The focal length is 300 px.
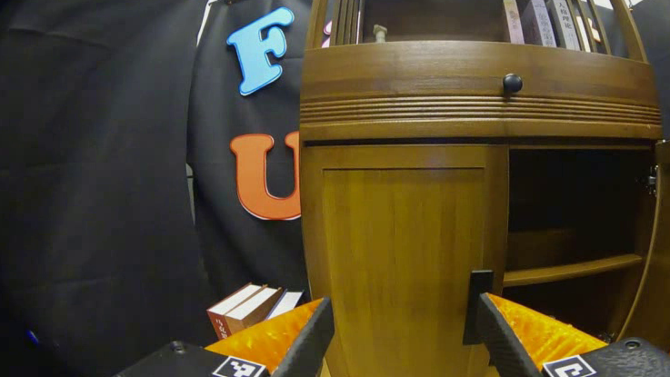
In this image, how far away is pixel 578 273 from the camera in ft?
1.006

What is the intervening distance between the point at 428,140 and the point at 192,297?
0.932 meters

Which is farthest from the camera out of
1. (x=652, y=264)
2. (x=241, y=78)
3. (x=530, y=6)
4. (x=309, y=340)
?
(x=241, y=78)

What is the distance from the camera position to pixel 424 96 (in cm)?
34.2

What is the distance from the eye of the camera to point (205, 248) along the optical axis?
97.5cm

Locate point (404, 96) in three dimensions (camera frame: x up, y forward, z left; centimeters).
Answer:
(13.5, 34.9, -8.5)

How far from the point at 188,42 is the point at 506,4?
1027mm

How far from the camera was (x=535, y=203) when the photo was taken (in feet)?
1.768

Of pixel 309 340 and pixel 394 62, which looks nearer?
pixel 309 340

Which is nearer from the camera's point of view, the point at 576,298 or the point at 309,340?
the point at 309,340

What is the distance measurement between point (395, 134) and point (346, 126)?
0.213 feet

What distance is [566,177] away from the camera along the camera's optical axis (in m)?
0.507

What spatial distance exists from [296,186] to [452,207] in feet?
2.115

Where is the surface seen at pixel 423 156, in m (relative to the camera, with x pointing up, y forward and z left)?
(0.045, 0.351, -0.110)

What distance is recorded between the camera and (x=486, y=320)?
0.392 ft

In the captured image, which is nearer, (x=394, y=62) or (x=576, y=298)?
(x=394, y=62)

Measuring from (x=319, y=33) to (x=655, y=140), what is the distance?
0.587m

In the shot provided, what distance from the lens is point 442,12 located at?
67.5 cm

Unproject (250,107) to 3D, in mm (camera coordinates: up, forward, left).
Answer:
(306, 951, 307)

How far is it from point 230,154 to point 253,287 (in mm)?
538

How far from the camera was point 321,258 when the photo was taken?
0.409 m

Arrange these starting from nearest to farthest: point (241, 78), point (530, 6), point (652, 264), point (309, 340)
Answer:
point (309, 340) < point (652, 264) < point (530, 6) < point (241, 78)

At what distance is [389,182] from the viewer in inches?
14.45
